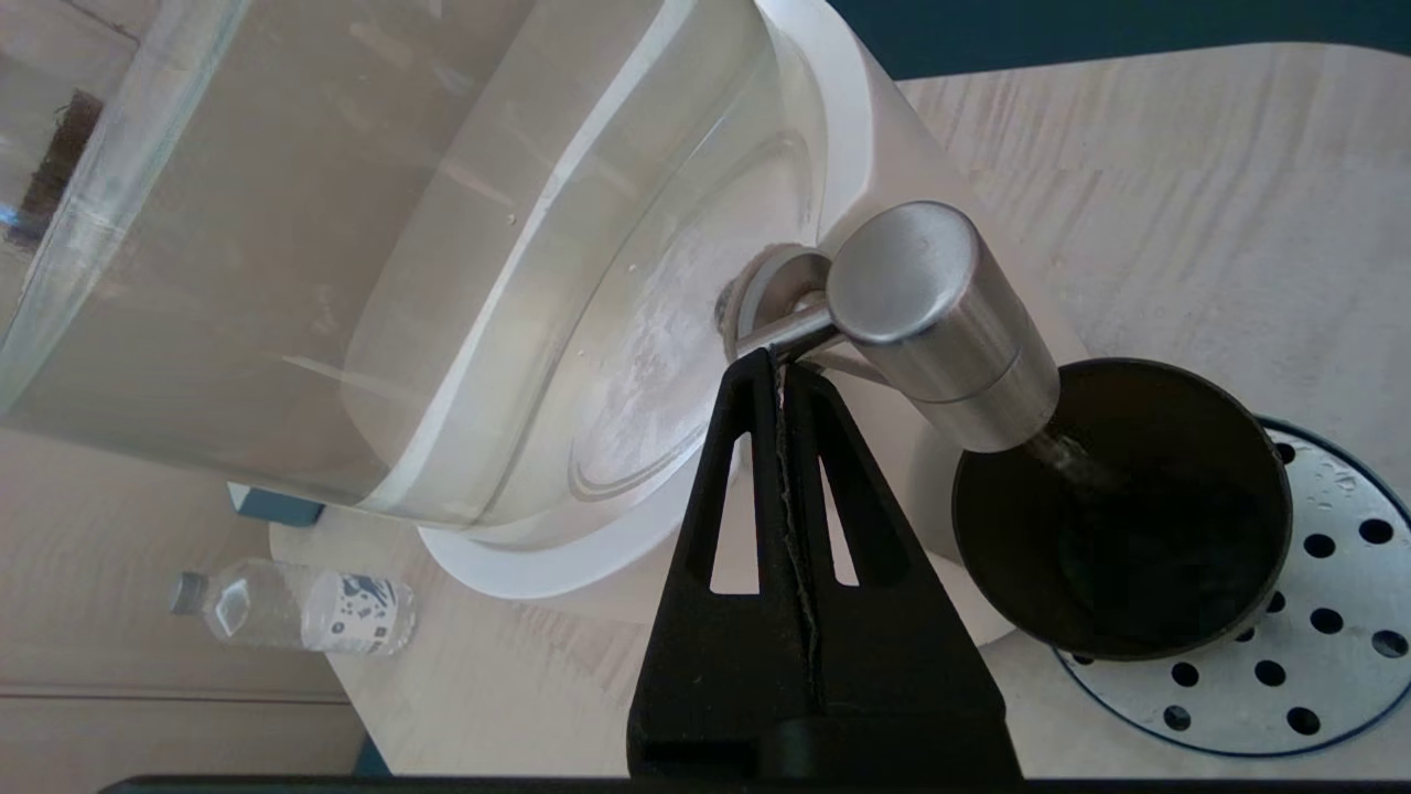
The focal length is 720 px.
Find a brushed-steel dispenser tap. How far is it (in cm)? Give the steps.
Pixel: (937, 320)
Endpoints: (892, 386), (962, 214)
Apparent size = sqrt((962 - 892)^2 + (386 - 214)^2) = 186 px
True size: about 2.7 cm
Depth = focal length * true size / apparent size = 720 * 2.7 / 186 = 10.5 cm
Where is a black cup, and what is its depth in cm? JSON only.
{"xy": [1123, 508], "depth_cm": 18.1}
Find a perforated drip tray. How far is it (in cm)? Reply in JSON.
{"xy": [1323, 617], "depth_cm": 22.5}
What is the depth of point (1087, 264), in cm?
36.0
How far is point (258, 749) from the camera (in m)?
1.110
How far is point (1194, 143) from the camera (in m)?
0.347
